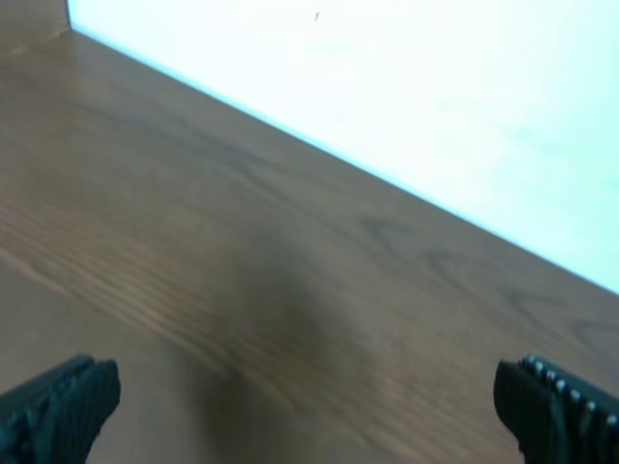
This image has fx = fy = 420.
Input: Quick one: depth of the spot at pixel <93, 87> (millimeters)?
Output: 549 mm
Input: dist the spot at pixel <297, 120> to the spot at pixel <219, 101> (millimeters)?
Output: 119 mm
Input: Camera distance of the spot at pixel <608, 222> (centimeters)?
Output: 52.8 cm
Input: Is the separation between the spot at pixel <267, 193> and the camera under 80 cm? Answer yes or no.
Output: yes
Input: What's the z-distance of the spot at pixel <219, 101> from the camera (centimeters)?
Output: 60.8 cm
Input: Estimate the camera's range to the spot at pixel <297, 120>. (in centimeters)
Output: 59.0 cm
